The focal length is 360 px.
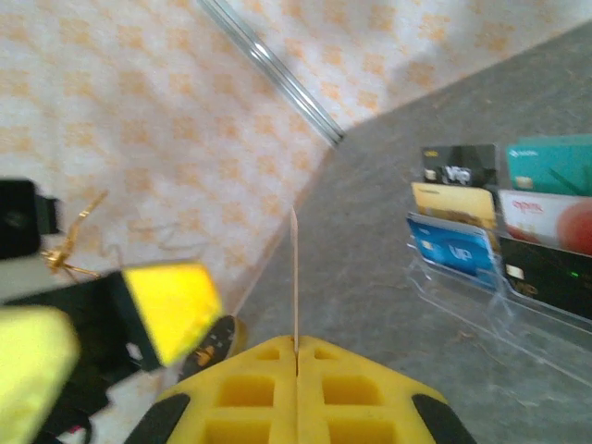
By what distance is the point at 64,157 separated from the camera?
24.56 inches

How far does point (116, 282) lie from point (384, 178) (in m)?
0.47

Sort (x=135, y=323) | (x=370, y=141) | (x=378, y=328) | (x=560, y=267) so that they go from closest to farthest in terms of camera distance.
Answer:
(x=135, y=323) → (x=560, y=267) → (x=378, y=328) → (x=370, y=141)

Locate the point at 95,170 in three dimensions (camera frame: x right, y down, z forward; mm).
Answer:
(-369, -87, 650)

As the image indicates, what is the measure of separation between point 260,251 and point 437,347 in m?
0.53

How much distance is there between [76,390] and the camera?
0.555 feet

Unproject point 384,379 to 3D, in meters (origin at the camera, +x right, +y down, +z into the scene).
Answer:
(0.016, 0.031, 0.069)

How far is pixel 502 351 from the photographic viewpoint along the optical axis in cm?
28.4

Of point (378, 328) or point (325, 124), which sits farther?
point (325, 124)

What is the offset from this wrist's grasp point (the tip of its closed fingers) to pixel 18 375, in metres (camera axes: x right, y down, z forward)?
(-0.081, 0.009, 0.009)

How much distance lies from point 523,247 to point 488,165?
0.231ft

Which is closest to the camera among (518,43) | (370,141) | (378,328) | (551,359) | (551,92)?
(551,359)

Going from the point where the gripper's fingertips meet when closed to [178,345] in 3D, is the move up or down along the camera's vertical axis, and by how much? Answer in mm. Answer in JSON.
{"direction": "down", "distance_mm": 30}

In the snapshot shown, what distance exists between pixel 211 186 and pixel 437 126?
1.498ft

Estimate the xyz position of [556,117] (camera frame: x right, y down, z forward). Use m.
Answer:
(0.289, -0.114, 0.403)

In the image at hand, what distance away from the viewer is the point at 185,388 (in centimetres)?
6.6

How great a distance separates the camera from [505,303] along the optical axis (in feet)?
1.00

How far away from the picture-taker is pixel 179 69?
0.74 m

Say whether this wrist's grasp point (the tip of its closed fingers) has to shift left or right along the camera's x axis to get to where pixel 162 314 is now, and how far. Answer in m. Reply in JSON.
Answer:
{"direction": "left", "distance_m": 0.073}

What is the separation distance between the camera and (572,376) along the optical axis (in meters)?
0.24

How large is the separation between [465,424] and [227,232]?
0.59m

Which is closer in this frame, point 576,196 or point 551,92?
point 576,196

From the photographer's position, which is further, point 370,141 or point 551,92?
point 370,141

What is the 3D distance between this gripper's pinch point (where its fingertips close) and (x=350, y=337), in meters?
0.34

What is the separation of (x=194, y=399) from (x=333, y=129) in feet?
2.95

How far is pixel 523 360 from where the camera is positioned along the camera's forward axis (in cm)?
26.9

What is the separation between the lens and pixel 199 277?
0.18 meters
